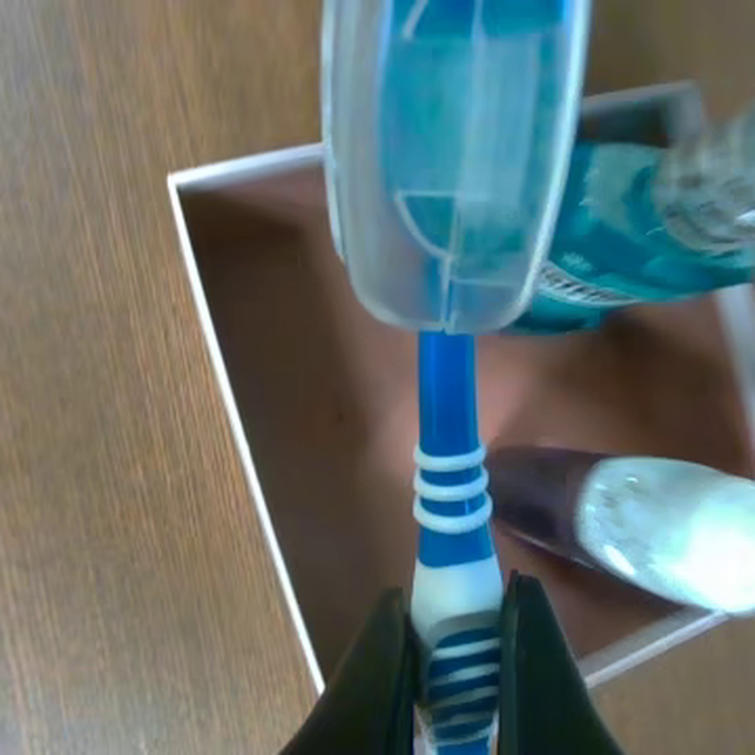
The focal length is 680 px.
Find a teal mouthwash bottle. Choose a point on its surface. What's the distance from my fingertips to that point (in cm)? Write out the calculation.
Where the fingertips would meet: pixel (424, 625), depth ≈ 9.5 cm
Teal mouthwash bottle: pixel (672, 212), depth ≈ 18.5 cm
Ahead = object depth - fingertip depth = 18.5 - 9.5 = 9.0 cm
Right of the fingertips ≈ 6.7 cm
Down from the fingertips ≈ -7.9 cm
Distance = √(ahead² + right² + down²) = √(9.0² + 6.7² + (-7.9)²) = 13.7 cm
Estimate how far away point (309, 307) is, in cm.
29.9
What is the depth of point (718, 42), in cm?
38.1
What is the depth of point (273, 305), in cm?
29.4
